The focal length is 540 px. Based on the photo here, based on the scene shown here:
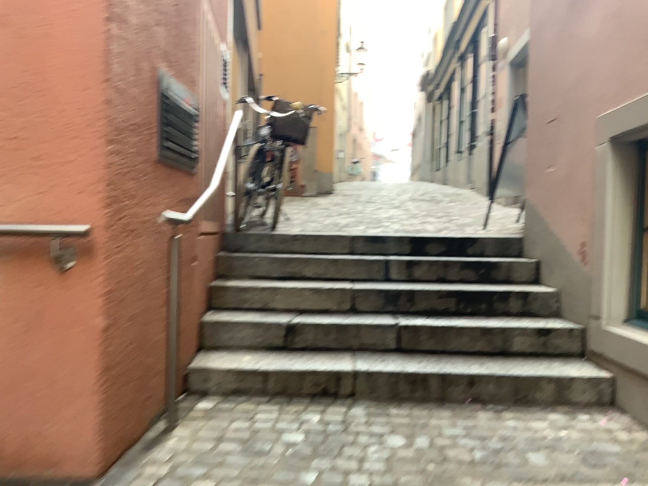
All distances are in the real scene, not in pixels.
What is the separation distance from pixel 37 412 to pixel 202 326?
4.53ft

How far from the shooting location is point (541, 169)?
11.7 feet

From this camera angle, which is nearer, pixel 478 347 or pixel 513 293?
pixel 478 347

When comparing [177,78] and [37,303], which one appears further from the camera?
[177,78]

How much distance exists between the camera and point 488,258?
3824mm

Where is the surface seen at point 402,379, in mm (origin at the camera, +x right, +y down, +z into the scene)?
(421, 685, 2717)

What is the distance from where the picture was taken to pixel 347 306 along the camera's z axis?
3324mm

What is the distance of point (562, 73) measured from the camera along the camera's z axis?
3275 mm

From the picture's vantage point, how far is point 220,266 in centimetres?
372

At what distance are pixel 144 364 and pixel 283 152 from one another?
9.24ft

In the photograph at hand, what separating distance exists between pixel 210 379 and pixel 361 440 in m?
0.90

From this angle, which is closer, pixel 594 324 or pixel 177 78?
pixel 177 78

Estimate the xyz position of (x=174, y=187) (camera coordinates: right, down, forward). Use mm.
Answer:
(-664, -258, 2494)

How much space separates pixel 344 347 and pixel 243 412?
0.79 meters

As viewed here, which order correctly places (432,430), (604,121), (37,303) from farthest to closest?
(604,121), (432,430), (37,303)

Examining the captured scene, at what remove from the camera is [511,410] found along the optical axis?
2477mm

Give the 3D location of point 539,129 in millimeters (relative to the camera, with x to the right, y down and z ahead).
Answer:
(1491, -772, 3658)

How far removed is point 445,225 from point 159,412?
10.2 feet

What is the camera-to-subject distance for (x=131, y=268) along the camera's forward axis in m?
2.04

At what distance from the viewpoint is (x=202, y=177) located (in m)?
3.15

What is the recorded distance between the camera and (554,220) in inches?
131

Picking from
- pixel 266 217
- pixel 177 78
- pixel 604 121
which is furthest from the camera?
pixel 266 217

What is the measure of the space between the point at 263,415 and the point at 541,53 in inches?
117
